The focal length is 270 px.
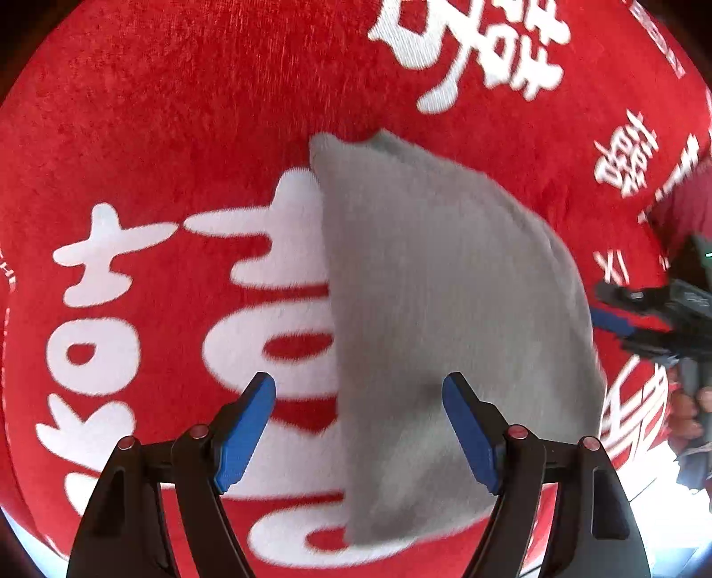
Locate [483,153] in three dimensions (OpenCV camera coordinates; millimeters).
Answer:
(122, -144, 217)

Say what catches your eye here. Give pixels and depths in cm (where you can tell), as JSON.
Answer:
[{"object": "dark red cloth", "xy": [685, 209]}, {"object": "small grey folded garment", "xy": [445, 289], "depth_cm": 14.3}]

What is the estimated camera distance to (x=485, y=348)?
13.7cm

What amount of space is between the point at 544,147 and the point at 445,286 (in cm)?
23.3

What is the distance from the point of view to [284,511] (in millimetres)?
133

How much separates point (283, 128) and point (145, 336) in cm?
18.5

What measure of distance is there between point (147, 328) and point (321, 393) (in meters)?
0.13

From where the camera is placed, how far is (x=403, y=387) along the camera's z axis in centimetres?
12.7

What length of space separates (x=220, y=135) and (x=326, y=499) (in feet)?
0.88

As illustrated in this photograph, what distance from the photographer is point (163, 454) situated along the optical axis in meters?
0.06

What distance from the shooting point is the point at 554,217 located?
0.27 m

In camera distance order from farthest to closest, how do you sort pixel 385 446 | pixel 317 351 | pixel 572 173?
pixel 572 173, pixel 317 351, pixel 385 446

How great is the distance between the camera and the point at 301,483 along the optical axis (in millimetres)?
142

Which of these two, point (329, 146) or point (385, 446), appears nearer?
point (385, 446)

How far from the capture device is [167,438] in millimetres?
136

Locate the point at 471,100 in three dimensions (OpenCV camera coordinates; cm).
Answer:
(9.5, -16.8, 16.8)

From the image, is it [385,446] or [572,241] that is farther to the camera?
[572,241]

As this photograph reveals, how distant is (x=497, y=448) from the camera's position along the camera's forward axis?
0.07 metres
